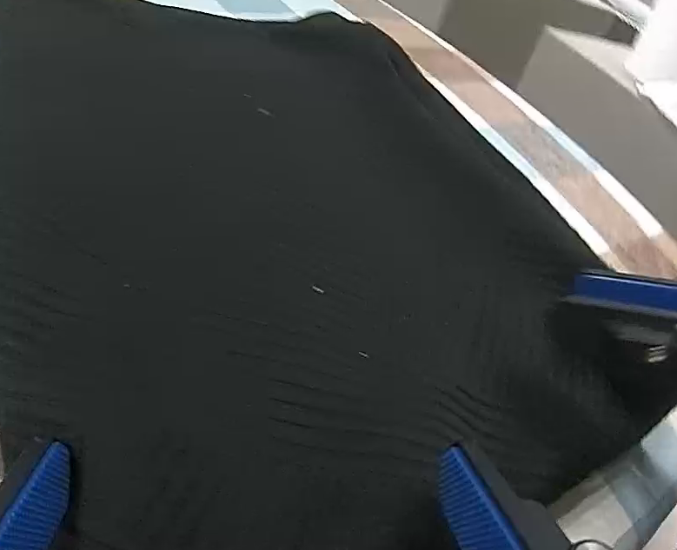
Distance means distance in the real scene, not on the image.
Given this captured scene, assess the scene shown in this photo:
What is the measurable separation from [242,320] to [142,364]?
35 millimetres

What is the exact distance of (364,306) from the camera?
0.598 ft

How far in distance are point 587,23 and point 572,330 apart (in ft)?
3.069

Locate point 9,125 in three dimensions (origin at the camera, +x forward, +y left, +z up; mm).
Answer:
(193, 139, 67)

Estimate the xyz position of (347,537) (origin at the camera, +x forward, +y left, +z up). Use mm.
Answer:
(125, -4, -67)

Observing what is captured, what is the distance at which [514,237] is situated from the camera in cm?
22.4

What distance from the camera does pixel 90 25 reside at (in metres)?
0.266

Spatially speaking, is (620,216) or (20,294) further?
(620,216)

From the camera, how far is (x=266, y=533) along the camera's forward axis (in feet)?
0.395

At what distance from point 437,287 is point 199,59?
179 millimetres

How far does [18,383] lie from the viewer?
0.126m

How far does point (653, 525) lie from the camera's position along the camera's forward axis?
0.167 meters

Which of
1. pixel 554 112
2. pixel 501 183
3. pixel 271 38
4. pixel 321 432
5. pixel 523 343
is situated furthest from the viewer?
pixel 554 112

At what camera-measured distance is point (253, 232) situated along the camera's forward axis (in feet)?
0.627

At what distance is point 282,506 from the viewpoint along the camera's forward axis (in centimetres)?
12.6

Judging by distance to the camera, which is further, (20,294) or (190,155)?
(190,155)

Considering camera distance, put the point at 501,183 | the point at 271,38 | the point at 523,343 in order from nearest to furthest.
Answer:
the point at 523,343, the point at 501,183, the point at 271,38

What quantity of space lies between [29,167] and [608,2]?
5.713ft

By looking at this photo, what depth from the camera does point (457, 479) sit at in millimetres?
106

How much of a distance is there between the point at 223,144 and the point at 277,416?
5.01 inches

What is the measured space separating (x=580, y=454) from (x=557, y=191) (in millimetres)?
197

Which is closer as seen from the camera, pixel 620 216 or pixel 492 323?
pixel 492 323

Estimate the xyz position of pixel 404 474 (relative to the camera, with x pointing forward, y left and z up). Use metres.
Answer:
(0.142, -0.020, -0.055)
